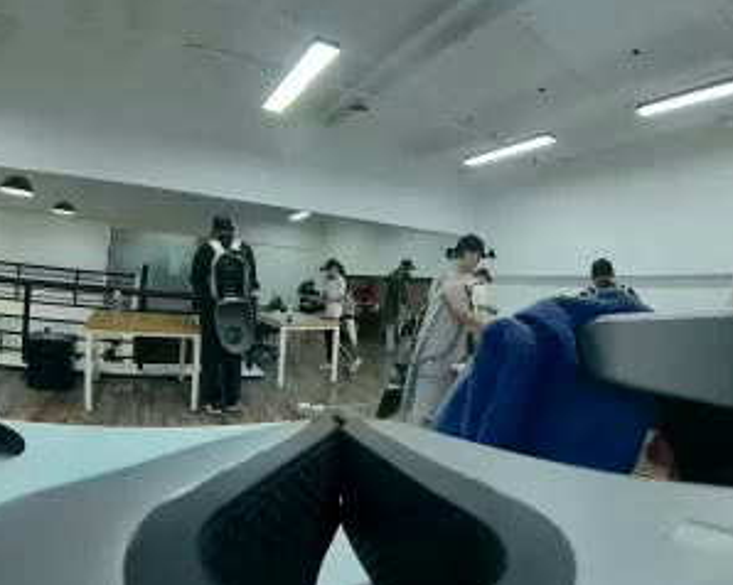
Say how far the spot at (92,227) is from the cloth near (537,382). Spell it out.
seven hundred sixty-four centimetres
How far into the scene is the spot at (92,227), counting from the camera? Spell it out.
five hundred seventy-two centimetres
checking depth order, the cloth near (537,382) or the spot at (520,84) nearer the camera?
the cloth near (537,382)
Could you tell me how far apart the spot at (237,138) and the spot at (480,106) really are? Spell it out.
two hundred ninety-four centimetres
